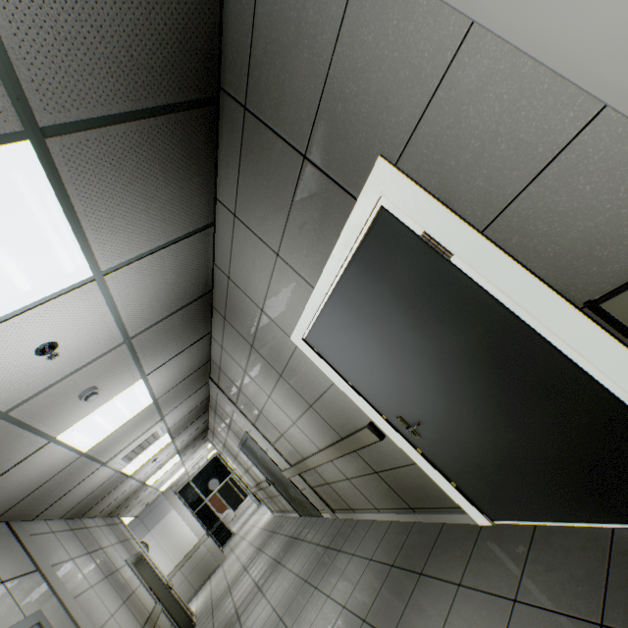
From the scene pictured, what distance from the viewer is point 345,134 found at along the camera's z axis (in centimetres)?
151

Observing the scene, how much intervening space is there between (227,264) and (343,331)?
139 centimetres

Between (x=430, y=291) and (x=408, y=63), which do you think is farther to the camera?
(x=430, y=291)

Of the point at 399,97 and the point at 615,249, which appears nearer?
the point at 615,249

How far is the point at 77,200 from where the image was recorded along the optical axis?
169 cm

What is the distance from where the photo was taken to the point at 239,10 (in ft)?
5.00

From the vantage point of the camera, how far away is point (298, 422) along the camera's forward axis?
4090 millimetres

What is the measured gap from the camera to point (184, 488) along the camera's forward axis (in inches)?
584

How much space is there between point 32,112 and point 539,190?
2.04 meters

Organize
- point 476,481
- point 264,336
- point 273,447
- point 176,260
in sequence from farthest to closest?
1. point 273,447
2. point 264,336
3. point 176,260
4. point 476,481

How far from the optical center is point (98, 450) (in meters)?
4.34

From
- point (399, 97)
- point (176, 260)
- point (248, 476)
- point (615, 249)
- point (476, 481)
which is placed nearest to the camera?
point (615, 249)

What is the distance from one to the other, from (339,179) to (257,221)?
866 millimetres

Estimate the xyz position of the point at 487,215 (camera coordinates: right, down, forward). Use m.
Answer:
(0.72, -0.41, 1.30)

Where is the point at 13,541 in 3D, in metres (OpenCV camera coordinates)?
(-3.49, 2.64, 3.65)

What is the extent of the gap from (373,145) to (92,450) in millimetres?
4966

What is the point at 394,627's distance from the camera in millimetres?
2443

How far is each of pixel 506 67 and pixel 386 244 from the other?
83cm

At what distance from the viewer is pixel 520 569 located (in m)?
1.97

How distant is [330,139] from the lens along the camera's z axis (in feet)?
5.19

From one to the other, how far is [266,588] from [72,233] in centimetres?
646

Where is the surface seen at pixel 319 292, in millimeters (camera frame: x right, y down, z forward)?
(39, -153, 2277)

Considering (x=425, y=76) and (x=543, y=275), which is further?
(x=543, y=275)
